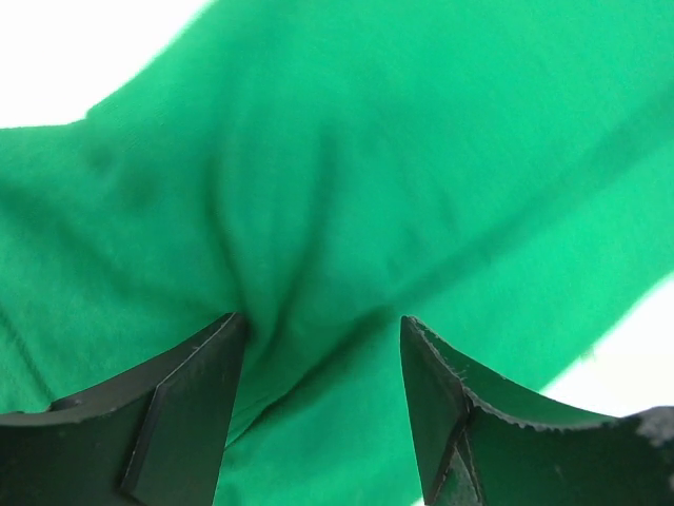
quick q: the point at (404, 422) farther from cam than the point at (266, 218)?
Yes.
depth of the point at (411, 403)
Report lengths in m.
0.127 m, roughly.
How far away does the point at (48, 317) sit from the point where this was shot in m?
Roughly 0.126 m from the viewpoint.
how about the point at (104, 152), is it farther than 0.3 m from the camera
No.
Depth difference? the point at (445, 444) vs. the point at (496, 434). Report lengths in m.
About 0.027 m.
